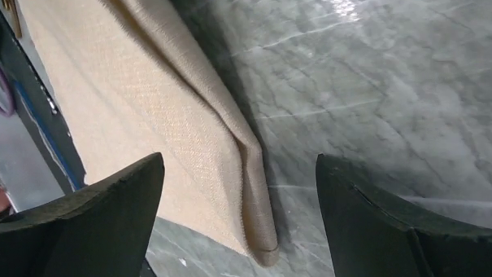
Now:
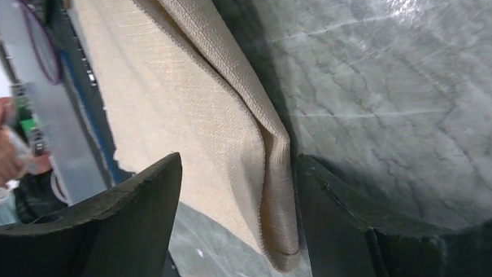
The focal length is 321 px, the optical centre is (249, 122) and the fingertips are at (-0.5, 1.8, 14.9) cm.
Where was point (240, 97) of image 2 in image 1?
[217, 114]
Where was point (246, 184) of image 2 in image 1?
[226, 193]
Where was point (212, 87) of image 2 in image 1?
[186, 107]
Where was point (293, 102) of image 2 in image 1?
[256, 107]
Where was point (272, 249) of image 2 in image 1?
[254, 248]
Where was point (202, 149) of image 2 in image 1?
[179, 165]
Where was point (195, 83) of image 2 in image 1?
[168, 105]
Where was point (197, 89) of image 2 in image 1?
[170, 110]
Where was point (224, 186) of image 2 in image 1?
[203, 198]
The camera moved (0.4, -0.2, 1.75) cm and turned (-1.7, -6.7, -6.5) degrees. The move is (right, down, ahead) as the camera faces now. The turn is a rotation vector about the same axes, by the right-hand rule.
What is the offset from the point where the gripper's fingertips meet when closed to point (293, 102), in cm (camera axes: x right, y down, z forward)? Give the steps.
Match in image 1: (256, 107)
Lens distortion: small
Without the rotation = (256, 107) rotated by (1.7, 6.7, 6.5) degrees = (296, 100)
Disparity in x = 296 - 293 = 3 px, too small to triangulate
Depth: about 14.5 cm
Right of the camera = (x - centre x) * depth / focal length = (293 - 249) * 14.5 / 321 = 2.0 cm
Down from the camera = (y - centre y) * depth / focal length = (102 - 122) * 14.5 / 321 = -0.9 cm
Offset = (right, down, depth) - fingertips = (2.0, -0.9, 14.5) - (-0.5, 1.8, 14.9) = (2.5, -2.7, -0.4) cm
Between the fingers? no
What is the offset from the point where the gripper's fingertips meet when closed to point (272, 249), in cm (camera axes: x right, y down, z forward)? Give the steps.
Match in image 1: (254, 248)
Lens distortion: small
Without the rotation = (254, 248) rotated by (1.7, 6.7, 6.5) degrees = (278, 240)
Disparity in y = 240 - 249 = -9 px, too small to triangulate
Depth: about 16.3 cm
Right of the camera = (x - centre x) * depth / focal length = (272 - 249) * 16.3 / 321 = 1.2 cm
Down from the camera = (y - centre y) * depth / focal length = (249 - 122) * 16.3 / 321 = 6.4 cm
Offset = (right, down, depth) - fingertips = (1.2, 6.4, 16.3) - (-0.5, 1.8, 14.9) = (1.7, 4.6, 1.4) cm
Between the fingers? no
